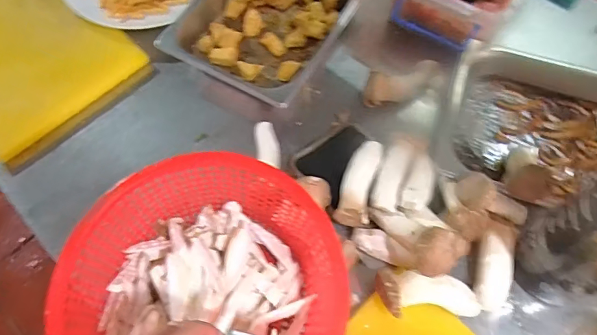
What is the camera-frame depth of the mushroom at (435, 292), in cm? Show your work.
Edge pixels: (377, 291), (475, 294)
True size across the line of sight ~ 12.7 cm
Size in pixels = sqrt((475 - 377)**2 + (294 - 291)**2) = 98 px
Focal length ~ 450 px
Distance = focal length * true size / size in pixels = 450 * 12.7 / 98 = 58.3 cm
